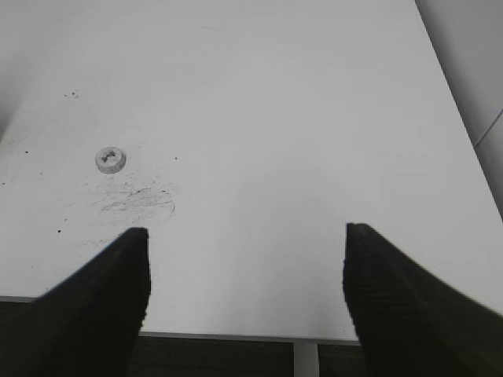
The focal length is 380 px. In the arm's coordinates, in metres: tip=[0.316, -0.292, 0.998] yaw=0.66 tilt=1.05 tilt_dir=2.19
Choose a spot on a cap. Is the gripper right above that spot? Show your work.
Cap: pixel (110, 159)
Spot straight below the gripper: (225, 375)
Error right in the image ≈ -0.129 m
Error up in the image ≈ 0.209 m
Image right, in the arm's axes = (cos(yaw), sin(yaw)) = (cos(0.66), sin(0.66)) = (0.790, 0.613)
Image up, in the arm's axes = (-sin(yaw), cos(yaw)) = (-0.613, 0.790)
Move = error right × image right + error up × image up = -0.129 × (0.790, 0.613) + 0.209 × (-0.613, 0.790) = (-0.230, 0.086) m
Goal = tip + move = (0.316, -0.292) + (-0.230, 0.086) = (0.086, -0.206) m
Length of the move = √((-0.230)² + 0.086²) = 0.246 m
Lined up (within 0.02 m)? 0.246 ≥ 0.02, so no
